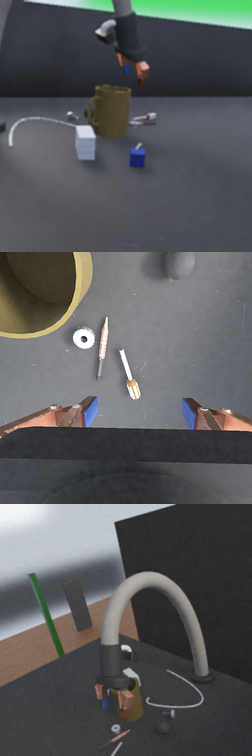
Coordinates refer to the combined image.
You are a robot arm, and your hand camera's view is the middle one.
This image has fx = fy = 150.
Would the screwdriver at [130, 380] be more than 51 centimeters from the camera in this shot? Write 1 for yes and 0 for no.

0

How far does the ball at [179, 265] lie from the point of view of this shot?

15.6 centimeters

Please determine how far apart the pencil at [102, 350] and the ball at [179, 265] are.

13.8 centimeters

